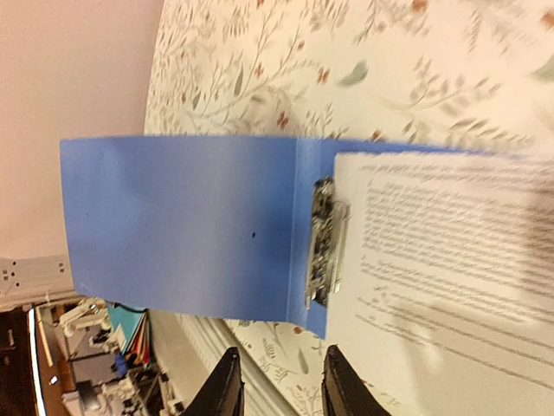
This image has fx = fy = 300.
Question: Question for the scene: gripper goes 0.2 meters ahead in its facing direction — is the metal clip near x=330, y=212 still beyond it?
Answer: Nope

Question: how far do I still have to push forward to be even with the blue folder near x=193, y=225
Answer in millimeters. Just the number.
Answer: 135

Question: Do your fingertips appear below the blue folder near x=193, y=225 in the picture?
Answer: Yep

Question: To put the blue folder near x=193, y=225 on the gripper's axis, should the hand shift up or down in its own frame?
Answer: down

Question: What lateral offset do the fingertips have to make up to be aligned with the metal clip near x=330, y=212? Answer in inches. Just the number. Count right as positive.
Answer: 1.4

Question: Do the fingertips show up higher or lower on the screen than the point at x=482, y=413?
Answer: Higher

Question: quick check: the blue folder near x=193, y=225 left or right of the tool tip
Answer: left

